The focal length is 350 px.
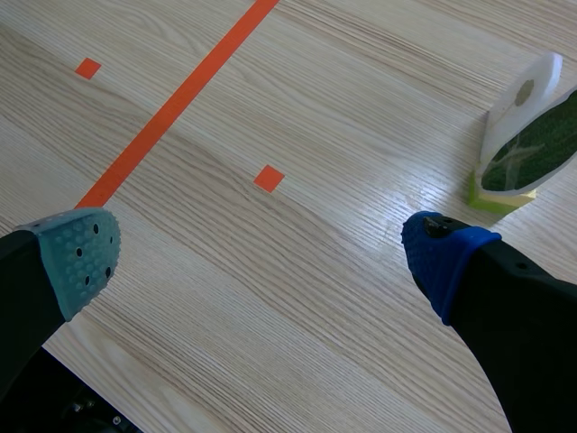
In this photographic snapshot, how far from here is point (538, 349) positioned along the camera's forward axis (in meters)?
0.067

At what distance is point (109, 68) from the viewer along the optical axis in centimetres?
34.7

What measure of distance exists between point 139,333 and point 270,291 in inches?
4.22

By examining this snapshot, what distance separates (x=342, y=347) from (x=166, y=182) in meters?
0.201

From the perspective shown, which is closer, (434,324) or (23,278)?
(23,278)

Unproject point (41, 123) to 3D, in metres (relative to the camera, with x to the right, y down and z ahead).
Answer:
(-0.239, -0.087, 0.329)

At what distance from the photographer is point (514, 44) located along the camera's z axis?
347 millimetres

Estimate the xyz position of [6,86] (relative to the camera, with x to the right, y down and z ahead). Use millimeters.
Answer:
(-283, -127, 342)

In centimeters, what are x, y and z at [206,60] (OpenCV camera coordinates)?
(-8.7, -15.3, 34.8)

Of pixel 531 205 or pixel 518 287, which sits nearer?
pixel 518 287

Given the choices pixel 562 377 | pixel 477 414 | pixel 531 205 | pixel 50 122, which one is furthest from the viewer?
pixel 50 122

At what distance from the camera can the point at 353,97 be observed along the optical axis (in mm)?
332

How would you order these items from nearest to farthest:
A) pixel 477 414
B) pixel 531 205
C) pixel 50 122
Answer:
pixel 477 414 → pixel 531 205 → pixel 50 122

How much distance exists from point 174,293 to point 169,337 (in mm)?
34

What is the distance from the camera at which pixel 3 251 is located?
7.4cm

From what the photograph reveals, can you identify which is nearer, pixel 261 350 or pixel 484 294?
pixel 484 294

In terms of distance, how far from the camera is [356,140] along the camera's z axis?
319 mm

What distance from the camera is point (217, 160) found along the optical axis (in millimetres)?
315

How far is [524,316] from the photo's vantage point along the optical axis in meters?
0.070

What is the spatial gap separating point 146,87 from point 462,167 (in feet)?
0.997

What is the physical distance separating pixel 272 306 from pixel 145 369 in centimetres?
10.7

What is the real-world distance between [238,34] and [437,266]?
1.116 feet

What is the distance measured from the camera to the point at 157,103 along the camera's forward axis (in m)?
0.334
